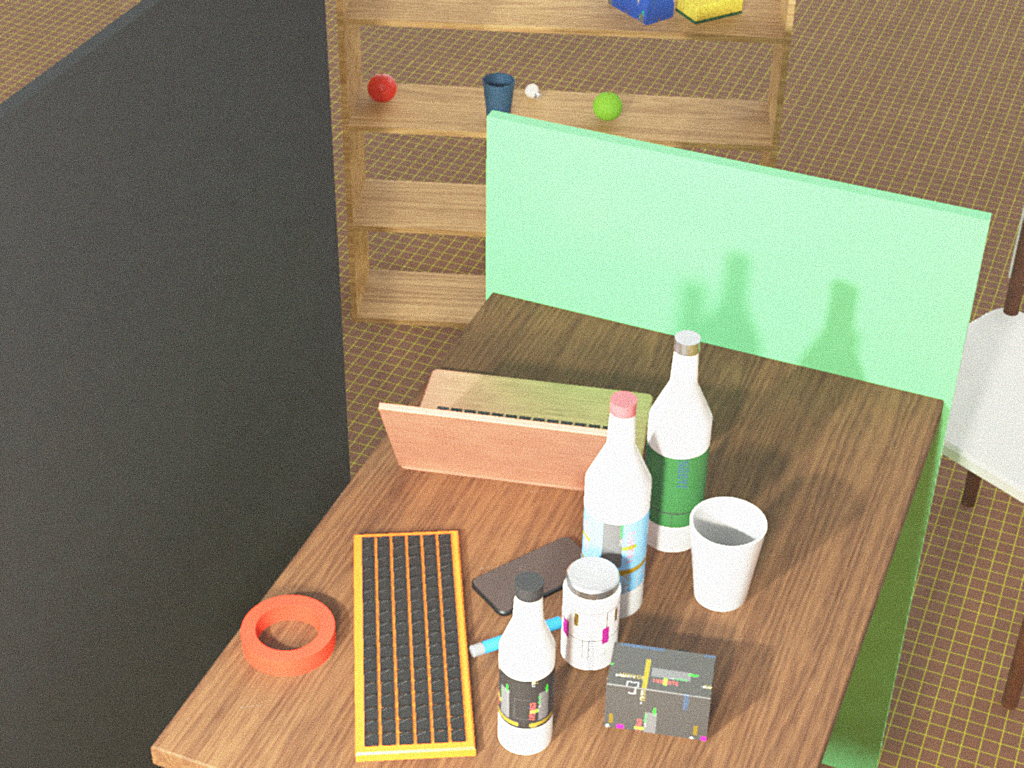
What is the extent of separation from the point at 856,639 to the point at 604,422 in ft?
1.592

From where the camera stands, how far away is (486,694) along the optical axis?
2003mm

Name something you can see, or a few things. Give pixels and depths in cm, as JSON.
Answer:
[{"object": "box", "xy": [659, 691], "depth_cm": 191.9}, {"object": "phone", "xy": [536, 560], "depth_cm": 217.1}]

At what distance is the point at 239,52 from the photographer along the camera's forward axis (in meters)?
2.307

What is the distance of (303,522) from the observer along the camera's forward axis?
113.67 inches

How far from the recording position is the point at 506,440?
7.125 ft

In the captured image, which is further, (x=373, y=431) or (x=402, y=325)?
(x=402, y=325)

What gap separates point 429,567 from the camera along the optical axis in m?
2.146

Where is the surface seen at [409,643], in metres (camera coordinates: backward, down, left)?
(-2.043, 0.301, 0.119)

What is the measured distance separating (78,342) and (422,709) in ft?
1.985

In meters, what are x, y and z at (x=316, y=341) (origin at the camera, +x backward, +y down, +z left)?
(-2.762, -0.067, 0.306)

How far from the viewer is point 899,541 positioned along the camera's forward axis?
2629 millimetres

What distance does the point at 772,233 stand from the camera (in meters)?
2.414

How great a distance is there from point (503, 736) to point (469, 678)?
0.319ft

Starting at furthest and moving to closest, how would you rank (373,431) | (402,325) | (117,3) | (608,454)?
(117,3), (402,325), (373,431), (608,454)

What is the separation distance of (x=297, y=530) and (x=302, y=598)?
2.589 ft

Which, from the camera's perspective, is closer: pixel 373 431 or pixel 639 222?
pixel 639 222

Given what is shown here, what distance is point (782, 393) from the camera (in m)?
2.466
